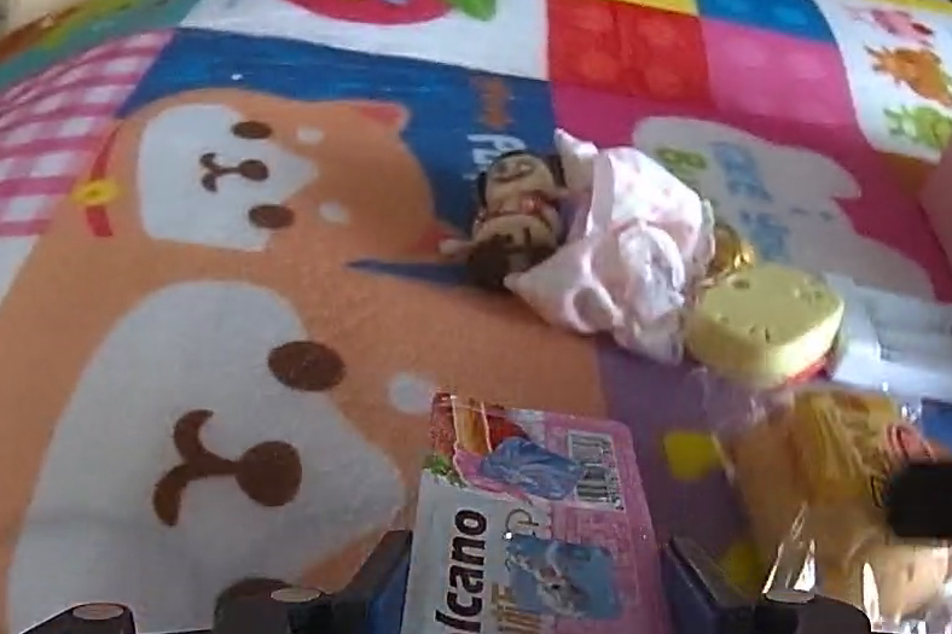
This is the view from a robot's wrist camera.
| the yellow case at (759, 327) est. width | 4.7 centimeters. |
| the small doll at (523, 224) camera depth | 30.2 centimeters. |
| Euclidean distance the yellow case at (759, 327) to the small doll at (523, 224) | 8.5 centimeters. |
